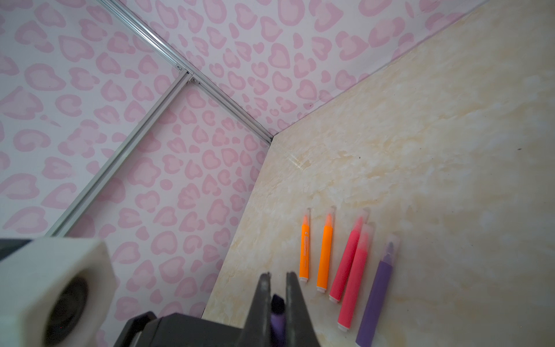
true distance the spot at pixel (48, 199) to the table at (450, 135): 83.7 centimetres.
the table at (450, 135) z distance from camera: 27.3 centimetres.
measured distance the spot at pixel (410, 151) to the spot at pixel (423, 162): 3.1 centimetres.
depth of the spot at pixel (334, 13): 46.2 centimetres.
